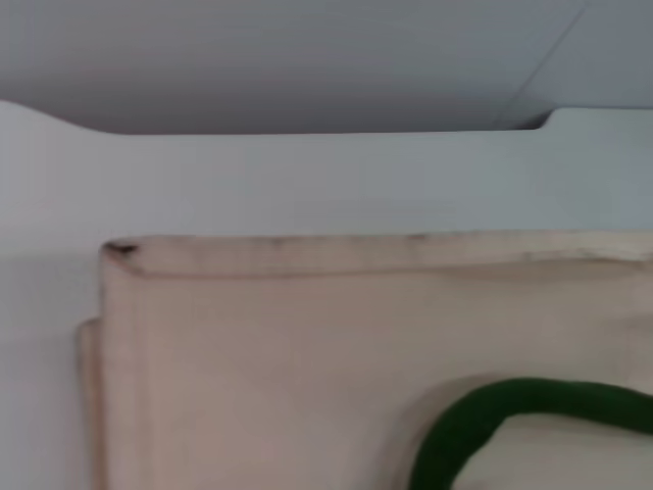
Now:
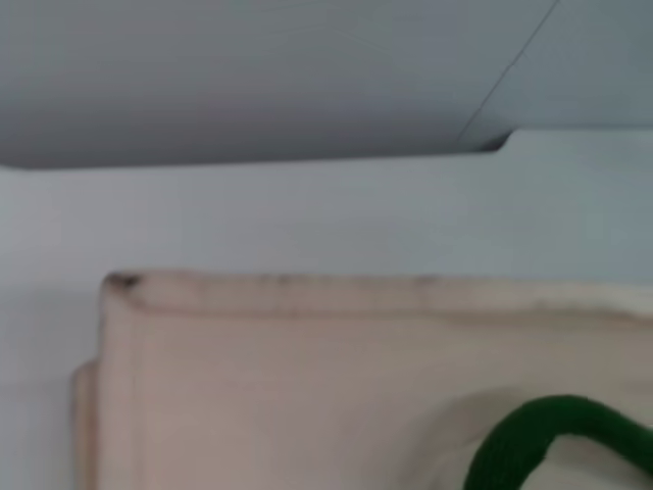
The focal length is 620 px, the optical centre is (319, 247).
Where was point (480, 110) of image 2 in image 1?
[523, 89]
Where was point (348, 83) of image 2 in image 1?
[397, 60]
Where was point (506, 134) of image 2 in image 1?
[548, 112]
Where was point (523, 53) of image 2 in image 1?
[569, 33]
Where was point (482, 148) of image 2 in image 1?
[523, 126]
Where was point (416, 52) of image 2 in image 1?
[465, 31]
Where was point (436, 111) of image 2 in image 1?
[480, 90]
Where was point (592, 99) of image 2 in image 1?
[634, 80]
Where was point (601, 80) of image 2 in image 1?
[644, 61]
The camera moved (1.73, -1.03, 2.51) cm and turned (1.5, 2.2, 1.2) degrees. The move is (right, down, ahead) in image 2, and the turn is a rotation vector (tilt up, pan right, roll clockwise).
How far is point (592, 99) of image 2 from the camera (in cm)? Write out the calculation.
Same point in image 1: (634, 80)
Lens distortion: small
With the camera's turn undone = (634, 80) rotated by (-1.5, -2.2, -1.2) degrees = (599, 94)
Disparity in x = 599 - 592 = 7 px, too small to triangulate
Depth by eye: about 53.6 cm
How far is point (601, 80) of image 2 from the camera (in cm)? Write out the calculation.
Same point in image 1: (644, 61)
Lens distortion: small
With the camera's turn undone = (644, 61) rotated by (-1.5, -2.2, -1.2) degrees = (608, 76)
Disparity in x = 608 - 601 = 7 px, too small to triangulate
Depth by eye: about 50.6 cm
